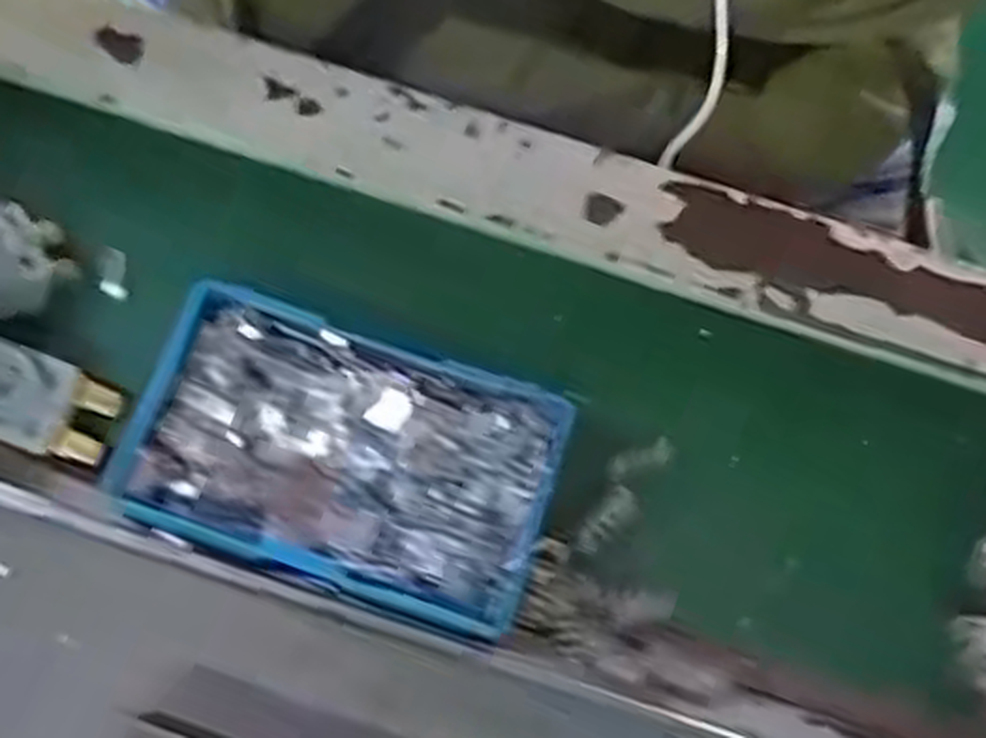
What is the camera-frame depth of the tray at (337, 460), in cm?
32.0
